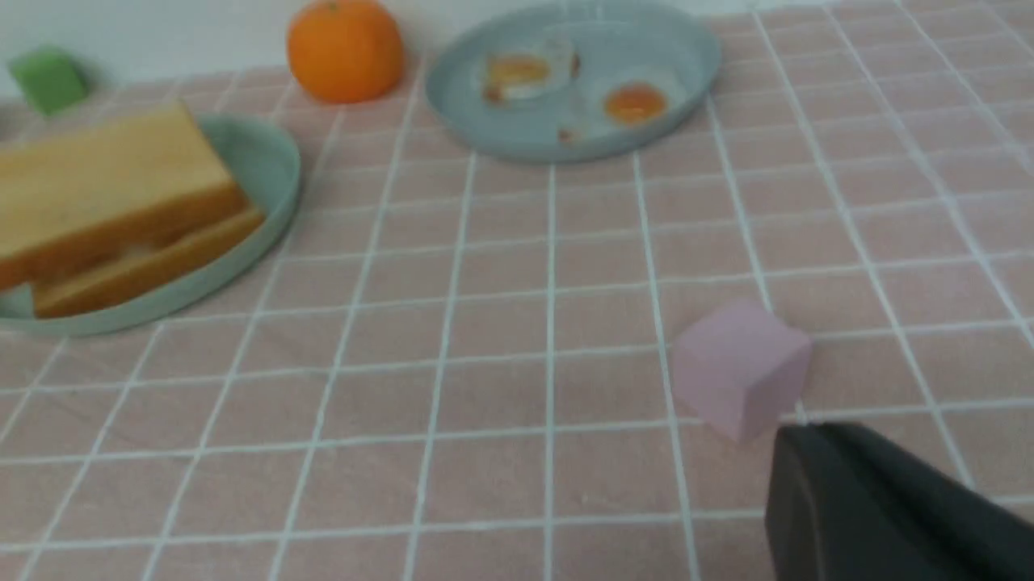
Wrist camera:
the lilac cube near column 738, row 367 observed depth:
25.5cm.
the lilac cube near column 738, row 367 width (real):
5.0cm.
